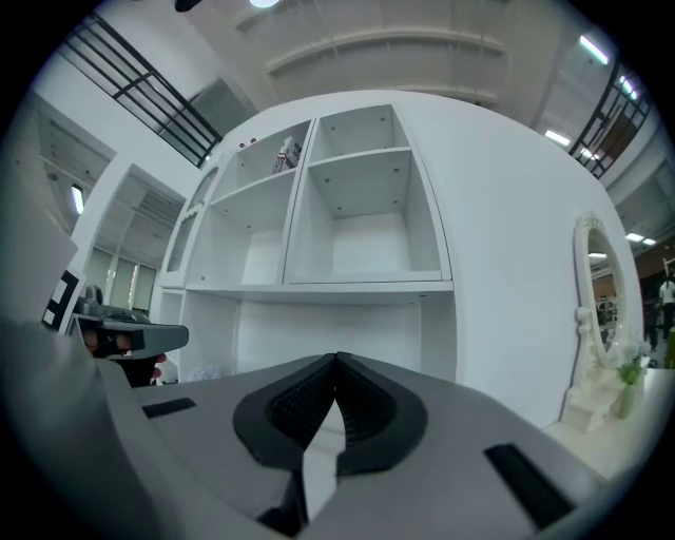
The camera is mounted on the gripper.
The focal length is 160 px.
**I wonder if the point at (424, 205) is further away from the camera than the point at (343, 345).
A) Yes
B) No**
B

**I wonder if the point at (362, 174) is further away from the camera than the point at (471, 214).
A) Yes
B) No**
B

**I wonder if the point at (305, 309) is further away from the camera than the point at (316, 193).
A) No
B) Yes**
B

